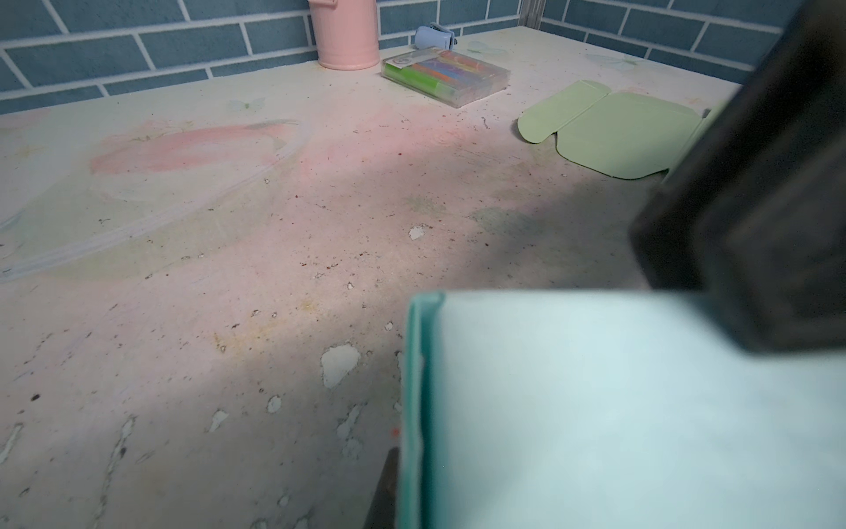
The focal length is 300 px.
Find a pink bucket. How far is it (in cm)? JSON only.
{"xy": [345, 23], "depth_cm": 39.3}
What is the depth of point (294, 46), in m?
0.47
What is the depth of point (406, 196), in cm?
23.4
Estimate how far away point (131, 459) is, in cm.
12.0
